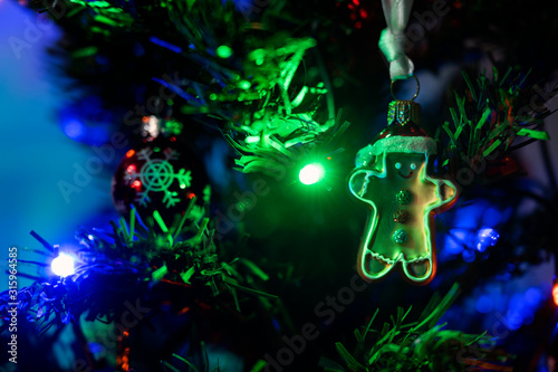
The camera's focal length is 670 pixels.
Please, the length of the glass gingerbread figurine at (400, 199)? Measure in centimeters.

8.3 cm

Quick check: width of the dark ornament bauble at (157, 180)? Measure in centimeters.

5.0 cm

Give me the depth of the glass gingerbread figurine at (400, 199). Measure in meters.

0.314 m

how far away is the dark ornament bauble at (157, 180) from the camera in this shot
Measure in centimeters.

35.0 cm

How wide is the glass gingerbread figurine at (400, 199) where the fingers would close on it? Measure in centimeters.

4.9 cm

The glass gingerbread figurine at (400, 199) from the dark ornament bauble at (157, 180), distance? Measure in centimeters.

12.6 cm

